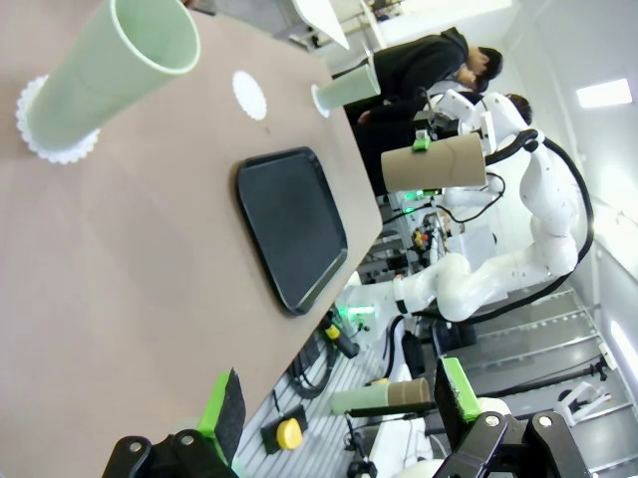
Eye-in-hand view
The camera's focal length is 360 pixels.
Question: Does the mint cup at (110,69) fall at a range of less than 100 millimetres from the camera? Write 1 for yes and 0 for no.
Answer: 0

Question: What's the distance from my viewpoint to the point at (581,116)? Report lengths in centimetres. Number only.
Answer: 280.0

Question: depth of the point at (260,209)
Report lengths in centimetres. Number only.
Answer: 55.8

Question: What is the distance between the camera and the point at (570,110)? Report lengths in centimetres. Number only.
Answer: 298.4

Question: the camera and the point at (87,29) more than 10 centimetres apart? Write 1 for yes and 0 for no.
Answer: 1

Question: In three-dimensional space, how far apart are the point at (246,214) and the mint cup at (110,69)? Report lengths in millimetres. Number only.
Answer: 329

